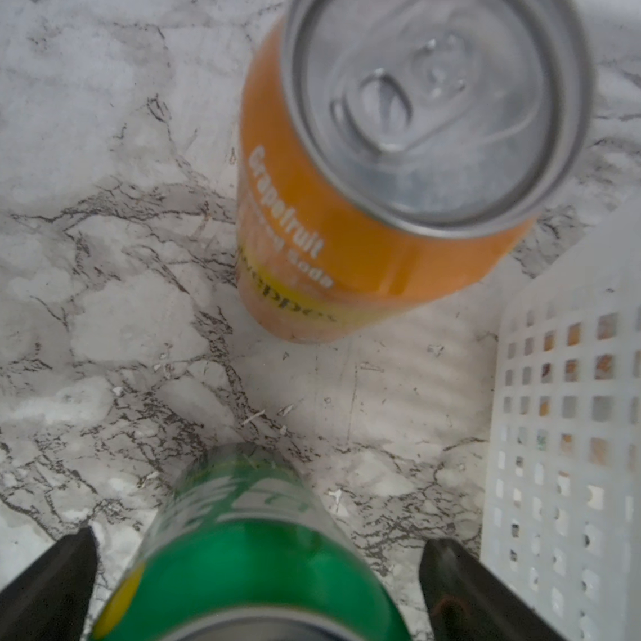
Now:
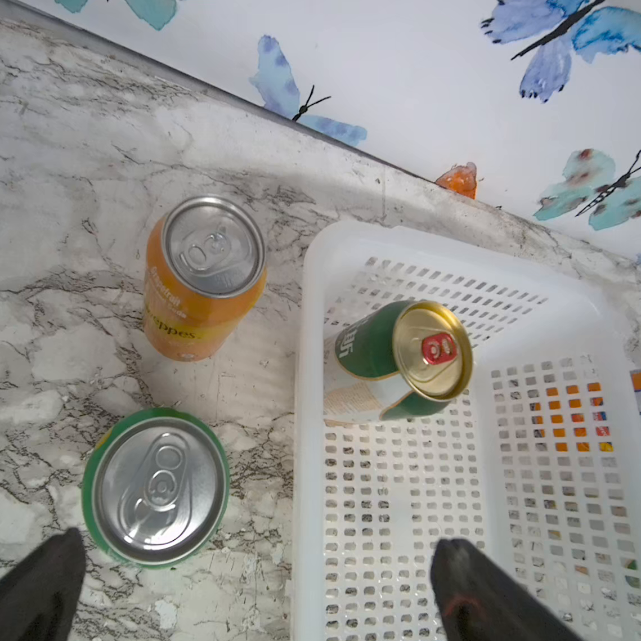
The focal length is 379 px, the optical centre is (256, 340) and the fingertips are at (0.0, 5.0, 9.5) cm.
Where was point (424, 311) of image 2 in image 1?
out of view
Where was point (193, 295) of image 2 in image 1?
[361, 223]
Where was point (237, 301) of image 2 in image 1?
[468, 254]
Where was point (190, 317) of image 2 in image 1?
[340, 286]
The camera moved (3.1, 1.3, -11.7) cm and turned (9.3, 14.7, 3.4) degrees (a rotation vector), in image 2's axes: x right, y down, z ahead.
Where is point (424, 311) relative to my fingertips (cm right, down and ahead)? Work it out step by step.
Same point in image 1: out of view, so can't triangulate
Depth by eye ≈ 21.4 cm
Right of the camera = (x − centre x) × depth ÷ focal length = (424 − 256) × 21.4 ÷ 379 = 9.5 cm
Down from the camera = (y − centre y) × depth ÷ focal length = (311 − 340) × 21.4 ÷ 379 = -1.6 cm
Offset = (right, down, depth) − fingertips = (9.5, -1.6, 21.4) − (0.0, 5.0, 9.5) = (9.5, -6.6, 11.9) cm
Is that point where the fingertips would close? no
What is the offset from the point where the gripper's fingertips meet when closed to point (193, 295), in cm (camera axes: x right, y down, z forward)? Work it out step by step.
Same point in image 1: (361, 223)
Lens distortion: small
With the camera's turn undone = (361, 223) rotated by (-9.3, -14.7, -3.4) degrees = (254, 288)
Parallax in x = 254 − 193 = 61 px
Pixels from centre = 254 − 256 = -2 px
Depth = (focal length × move right − pixels from centre × move ahead) ÷ parallax = (379 × 3.1 − (-2) × (-11.7)) ÷ 61 = (1174.9 − 23.4) ÷ 61 = 1151.5 ÷ 61 = 18.9 cm
Right of the camera = (x − centre x) × depth ÷ focal length = (193 − 256) × 18.9 ÷ 379 = -3.1 cm
Down from the camera = (y − centre y) × depth ÷ focal length = (295 − 340) × 18.9 ÷ 379 = -2.2 cm
Offset = (right, down, depth) − fingertips = (-3.1, -2.2, 18.9) − (0.0, 5.0, 9.5) = (-3.1, -7.2, 9.4) cm
Is that point where the fingertips would close? no
